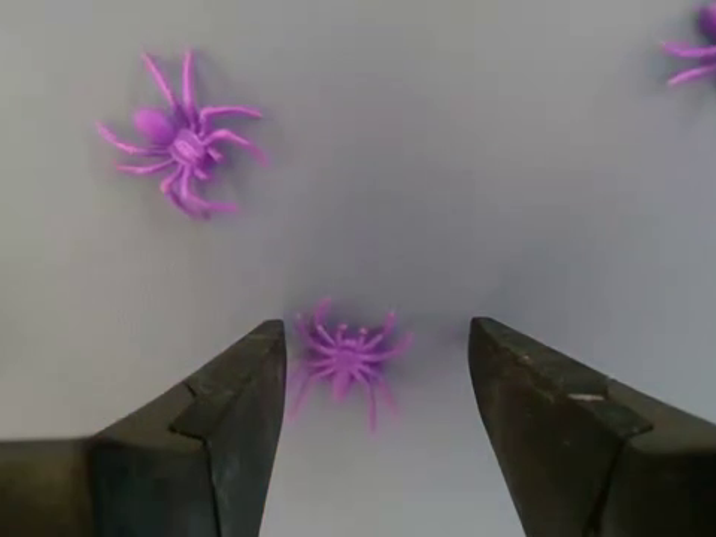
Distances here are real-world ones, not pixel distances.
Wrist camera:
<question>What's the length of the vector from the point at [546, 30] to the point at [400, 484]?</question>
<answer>Going straight from the point at [546, 30] to the point at [400, 484] covers 0.105 m.</answer>
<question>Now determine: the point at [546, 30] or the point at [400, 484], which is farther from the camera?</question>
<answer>Between the point at [546, 30] and the point at [400, 484], the one lying at greater depth is the point at [400, 484].</answer>
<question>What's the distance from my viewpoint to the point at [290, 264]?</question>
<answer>Relative to the camera, the point at [290, 264] sits at a depth of 0.104 m.</answer>
